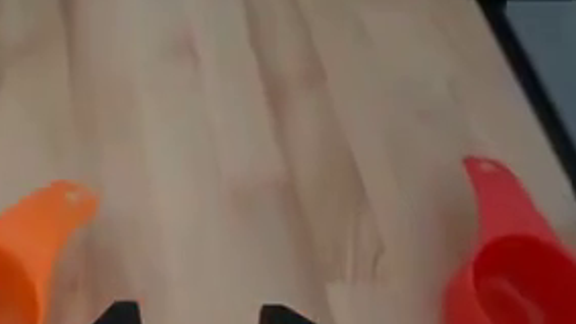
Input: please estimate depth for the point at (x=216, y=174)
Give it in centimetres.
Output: Its depth is about 43.1cm.
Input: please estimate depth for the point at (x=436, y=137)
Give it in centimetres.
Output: Its depth is about 49.6cm.
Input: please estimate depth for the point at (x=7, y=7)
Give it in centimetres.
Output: Its depth is about 46.6cm.
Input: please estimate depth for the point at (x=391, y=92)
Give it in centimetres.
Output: Its depth is about 51.1cm.
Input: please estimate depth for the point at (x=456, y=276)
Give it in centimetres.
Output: Its depth is about 41.4cm.
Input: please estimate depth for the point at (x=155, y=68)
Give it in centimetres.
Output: Its depth is about 46.8cm.
